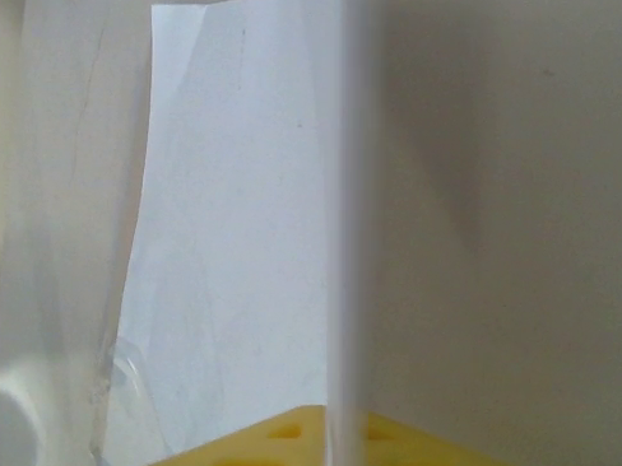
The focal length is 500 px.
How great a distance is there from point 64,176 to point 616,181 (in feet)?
1.03

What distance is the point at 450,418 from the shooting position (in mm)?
98

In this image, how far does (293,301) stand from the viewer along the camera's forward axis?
0.450ft

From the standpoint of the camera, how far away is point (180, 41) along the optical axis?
20.0 cm

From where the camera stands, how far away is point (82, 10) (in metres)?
0.30

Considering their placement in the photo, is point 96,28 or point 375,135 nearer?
point 375,135

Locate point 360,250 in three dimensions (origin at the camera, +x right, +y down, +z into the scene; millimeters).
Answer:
(12, 4, 119)

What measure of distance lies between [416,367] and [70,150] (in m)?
0.28

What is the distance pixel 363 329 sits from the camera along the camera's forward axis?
0.12m

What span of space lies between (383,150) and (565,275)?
5.0 centimetres

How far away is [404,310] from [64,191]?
0.27 meters

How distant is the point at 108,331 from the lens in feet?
0.80

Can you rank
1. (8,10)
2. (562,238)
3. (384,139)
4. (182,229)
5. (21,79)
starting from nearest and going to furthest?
(562,238) < (384,139) < (182,229) < (21,79) < (8,10)

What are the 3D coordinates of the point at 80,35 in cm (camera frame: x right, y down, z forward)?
(-13.7, -11.8, 30.4)

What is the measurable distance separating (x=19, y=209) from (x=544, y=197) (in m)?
0.43

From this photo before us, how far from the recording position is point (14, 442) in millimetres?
397

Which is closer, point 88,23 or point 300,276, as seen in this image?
point 300,276

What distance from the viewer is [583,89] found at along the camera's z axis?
84 mm

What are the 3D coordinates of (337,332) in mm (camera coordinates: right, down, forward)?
(7, 25, 124)

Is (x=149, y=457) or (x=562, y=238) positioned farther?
(x=149, y=457)

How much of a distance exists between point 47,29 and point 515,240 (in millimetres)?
385

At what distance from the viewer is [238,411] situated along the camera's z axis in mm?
156

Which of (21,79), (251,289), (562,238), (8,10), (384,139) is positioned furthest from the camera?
(8,10)
